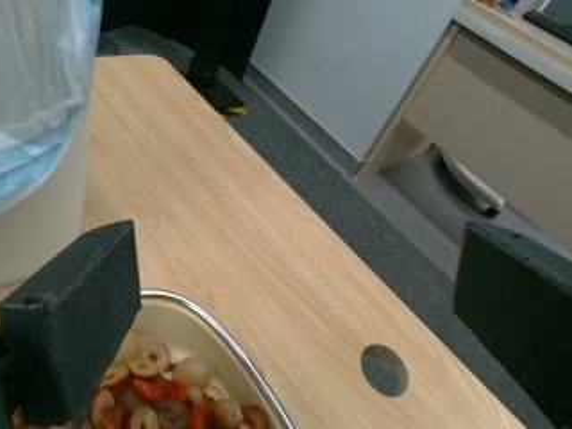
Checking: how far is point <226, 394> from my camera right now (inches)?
The depth is 7.5 in.
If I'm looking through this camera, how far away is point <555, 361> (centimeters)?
It's roughly 7.1 cm from the lens.
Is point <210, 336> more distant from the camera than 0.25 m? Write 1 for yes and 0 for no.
0
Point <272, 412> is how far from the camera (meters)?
It's 0.175 m away.
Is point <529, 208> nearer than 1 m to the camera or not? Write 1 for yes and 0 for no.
0
